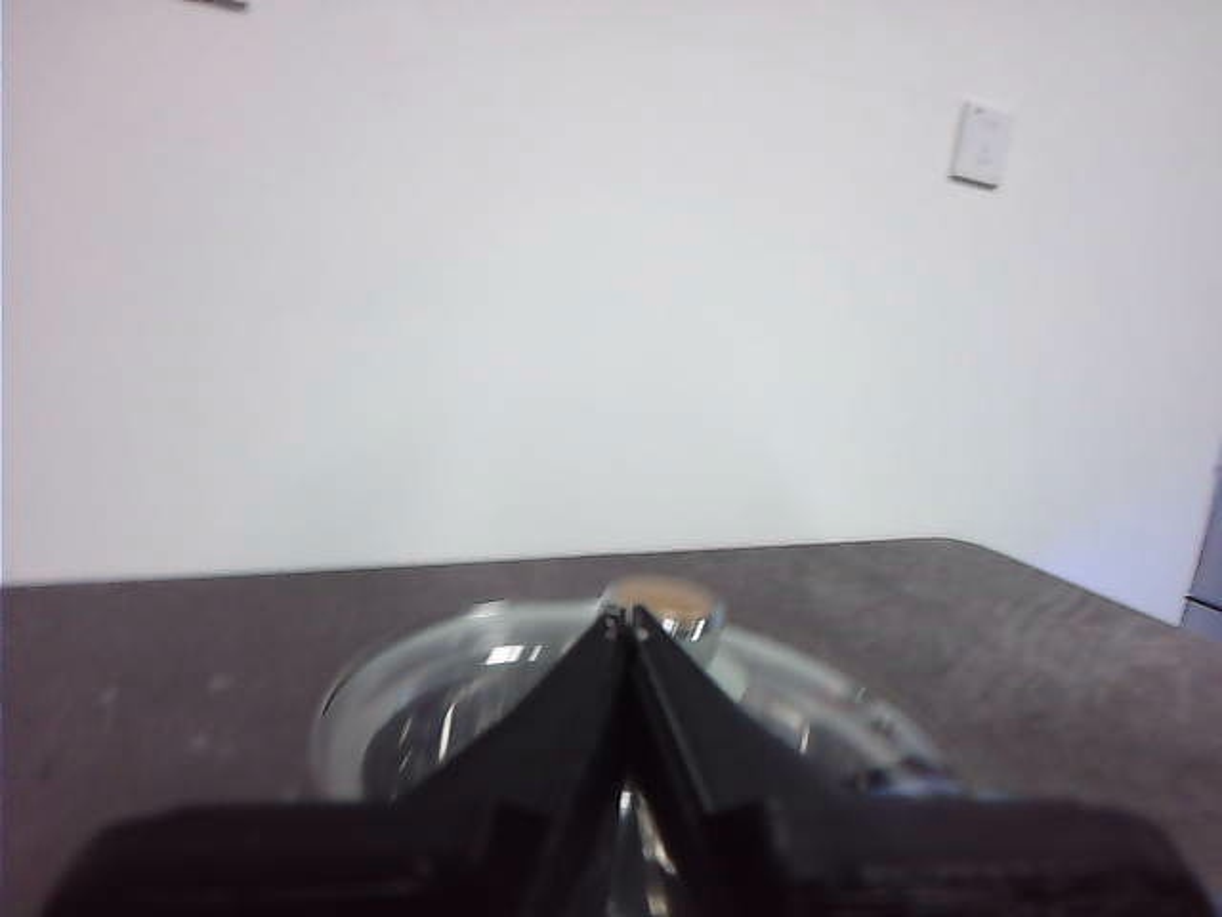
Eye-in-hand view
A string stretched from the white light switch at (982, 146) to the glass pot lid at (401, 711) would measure 1008mm.
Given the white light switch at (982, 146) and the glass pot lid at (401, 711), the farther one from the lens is the white light switch.
